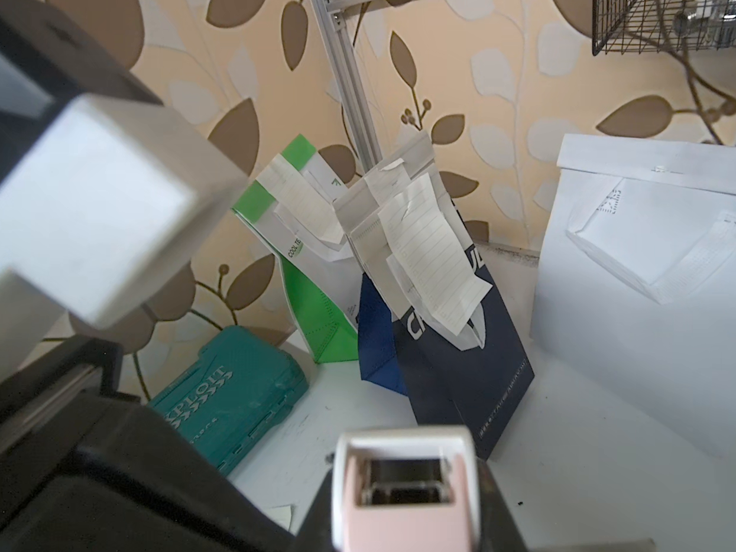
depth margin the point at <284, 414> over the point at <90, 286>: 19.6 inches
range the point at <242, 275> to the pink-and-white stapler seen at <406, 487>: 25.5 inches
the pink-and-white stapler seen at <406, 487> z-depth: 2.9 inches
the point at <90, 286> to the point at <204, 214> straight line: 0.8 inches
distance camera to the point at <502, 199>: 26.0 inches
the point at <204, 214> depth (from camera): 2.8 inches
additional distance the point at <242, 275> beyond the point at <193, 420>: 5.3 inches
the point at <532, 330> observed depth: 20.4 inches
